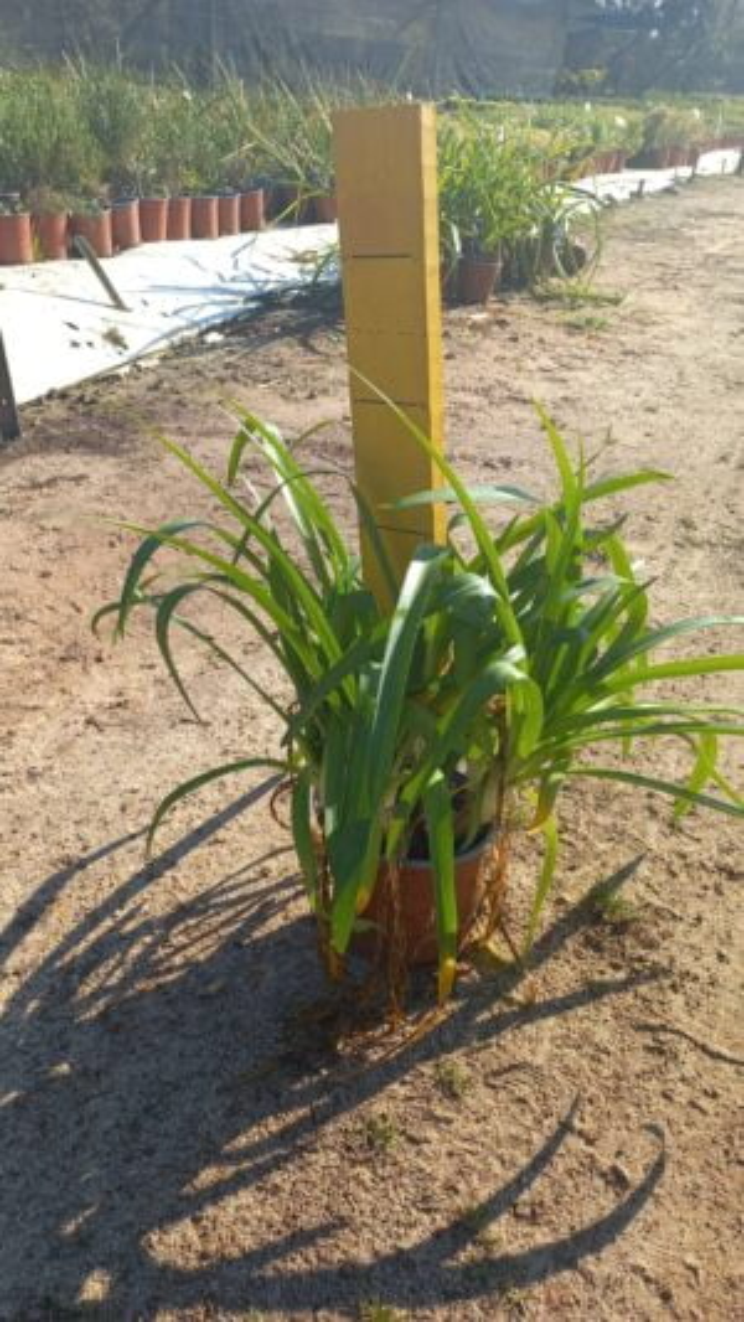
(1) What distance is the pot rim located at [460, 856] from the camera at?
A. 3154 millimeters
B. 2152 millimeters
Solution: B
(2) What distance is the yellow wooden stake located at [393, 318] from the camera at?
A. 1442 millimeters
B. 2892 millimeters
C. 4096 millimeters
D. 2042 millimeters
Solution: D
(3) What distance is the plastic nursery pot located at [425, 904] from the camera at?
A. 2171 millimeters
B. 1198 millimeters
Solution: A
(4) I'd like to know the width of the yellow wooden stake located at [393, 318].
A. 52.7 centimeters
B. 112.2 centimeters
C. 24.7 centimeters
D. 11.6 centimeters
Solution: D
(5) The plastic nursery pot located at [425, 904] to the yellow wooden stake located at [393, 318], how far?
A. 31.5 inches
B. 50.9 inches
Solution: A
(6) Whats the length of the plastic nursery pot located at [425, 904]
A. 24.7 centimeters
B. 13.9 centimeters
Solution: A
